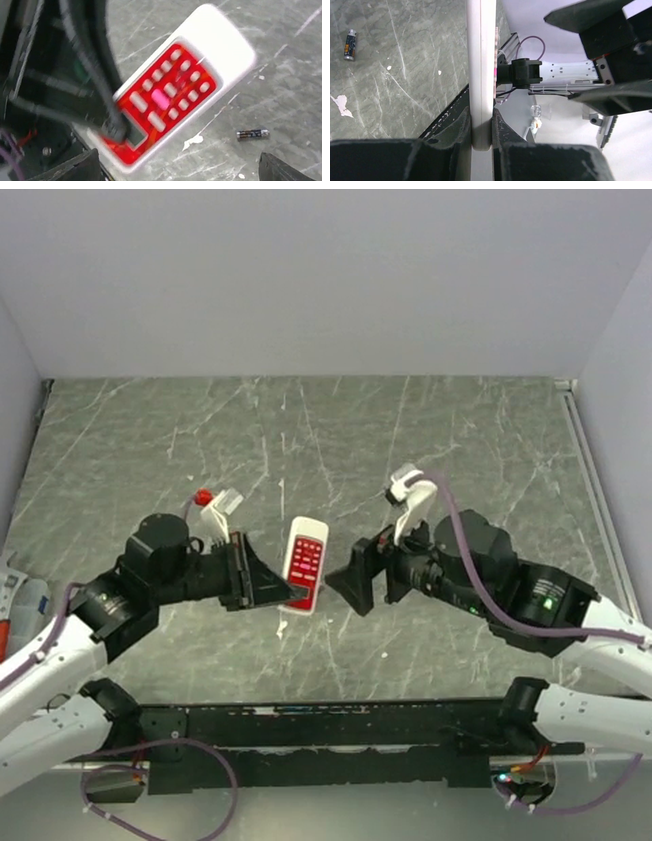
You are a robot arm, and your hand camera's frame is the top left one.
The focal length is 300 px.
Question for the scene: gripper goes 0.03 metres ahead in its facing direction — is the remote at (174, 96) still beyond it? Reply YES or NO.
YES
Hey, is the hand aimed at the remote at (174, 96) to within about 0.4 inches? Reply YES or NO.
NO
